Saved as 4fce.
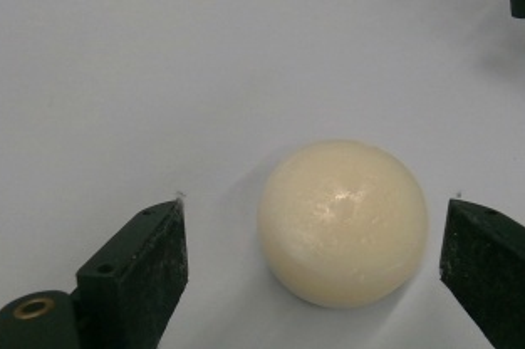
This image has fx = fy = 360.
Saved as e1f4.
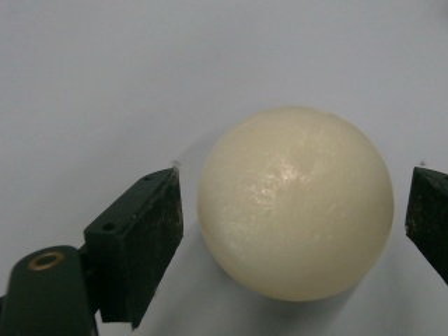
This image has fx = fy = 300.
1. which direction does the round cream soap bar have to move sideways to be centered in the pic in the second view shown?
left
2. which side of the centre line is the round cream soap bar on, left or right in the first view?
right
